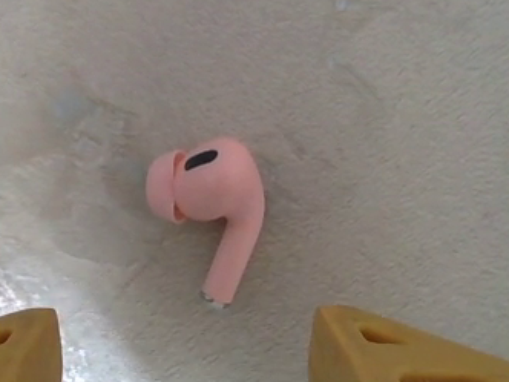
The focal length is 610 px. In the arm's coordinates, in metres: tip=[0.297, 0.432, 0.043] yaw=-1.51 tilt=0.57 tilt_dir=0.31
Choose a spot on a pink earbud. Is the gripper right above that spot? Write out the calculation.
Pink earbud: at (207, 183)
Spot straight below the gripper: (207, 300)
Error right in the picture: about 0.001 m
Error up in the picture: about 0.023 m
Picture right, in the arm's axes = (cos(yaw), sin(yaw)) = (cos(-1.51), sin(-1.51)) = (0.061, -0.998)
Picture up, in the arm's axes = (-sin(yaw), cos(yaw)) = (0.998, 0.061)
Move = error right * picture right + error up * picture up = 0.001 * (0.061, -0.998) + 0.023 * (0.998, 0.061) = (0.023, 0.000) m
New position = tip + move = (0.297, 0.432) + (0.023, 0.000) = (0.320, 0.432) m
Distance to move = sqrt(0.023^2 + 0.000^2) = 0.023 m
Lined up (within 0.02 m)? 0.023 >= 0.02, so no
